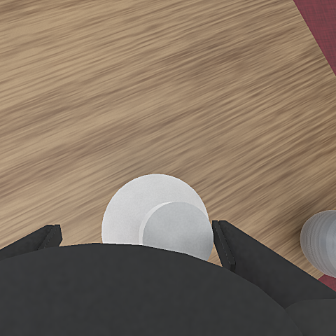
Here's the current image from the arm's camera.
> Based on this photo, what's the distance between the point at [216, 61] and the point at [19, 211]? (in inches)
Around 10.3 inches
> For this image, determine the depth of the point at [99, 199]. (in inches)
Around 9.4 inches
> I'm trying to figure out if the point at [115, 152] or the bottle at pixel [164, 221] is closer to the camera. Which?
The bottle at pixel [164, 221]
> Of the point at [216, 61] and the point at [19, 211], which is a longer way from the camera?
The point at [216, 61]
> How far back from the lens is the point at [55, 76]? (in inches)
Around 9.7 inches
